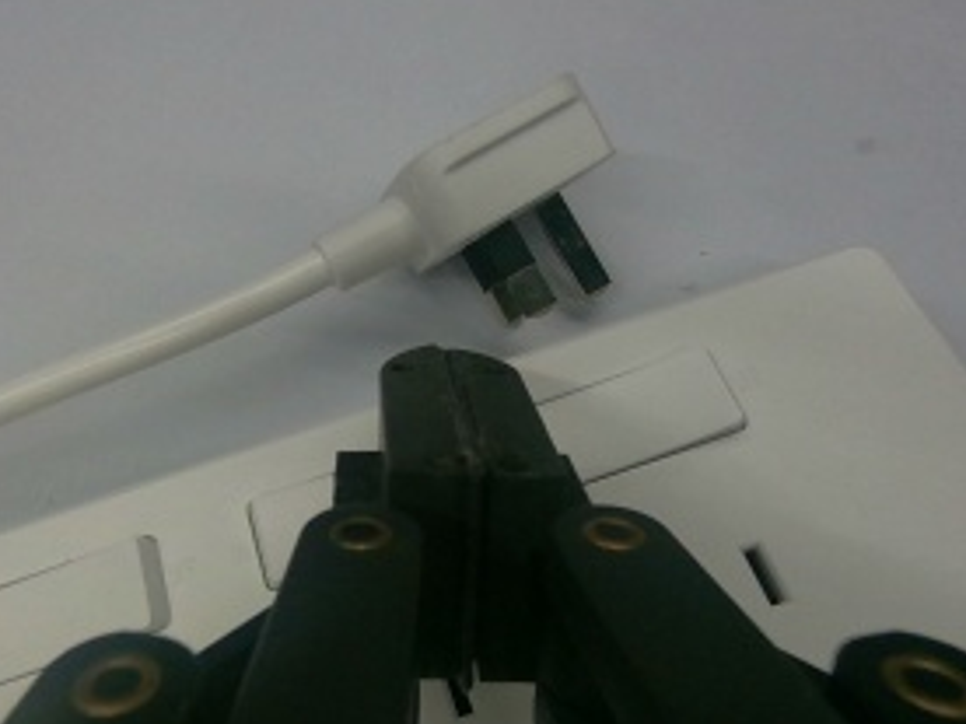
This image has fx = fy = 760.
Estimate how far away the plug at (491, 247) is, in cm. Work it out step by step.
True size ~ 3.3 cm
Edge pixels: (435, 144), (527, 313)
Apparent size = sqrt((527 - 435)**2 + (313 - 144)**2) = 192 px
Depth = focal length * true size / apparent size = 760 * 3.3 / 192 = 13.1 cm
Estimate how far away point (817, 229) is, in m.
0.148
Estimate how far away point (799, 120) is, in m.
0.159
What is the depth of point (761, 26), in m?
0.170
